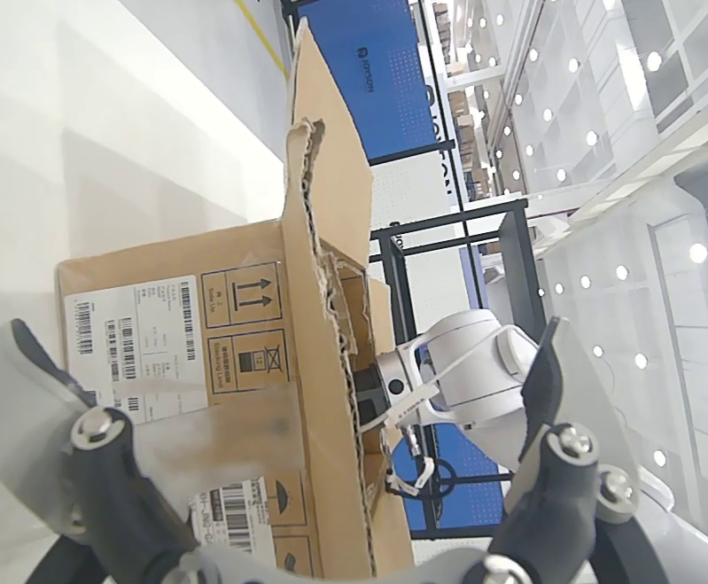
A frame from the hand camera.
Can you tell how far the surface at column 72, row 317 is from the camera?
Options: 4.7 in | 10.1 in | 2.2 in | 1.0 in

10.1 in

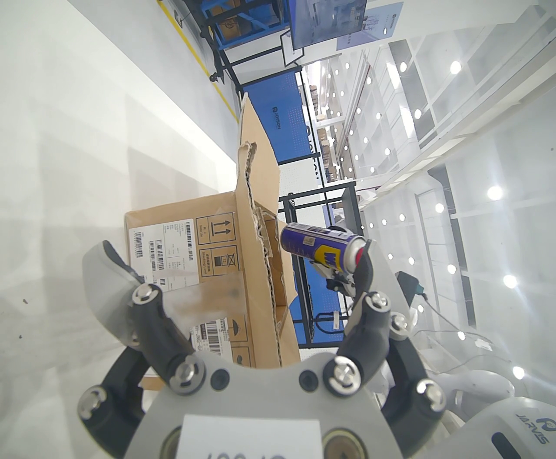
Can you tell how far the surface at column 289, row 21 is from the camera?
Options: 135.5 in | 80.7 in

80.7 in

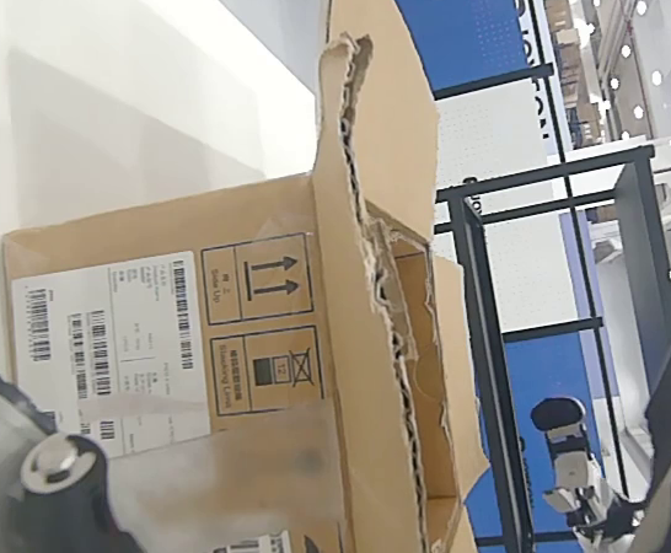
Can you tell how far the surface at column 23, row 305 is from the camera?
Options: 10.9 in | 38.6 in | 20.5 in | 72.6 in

10.9 in

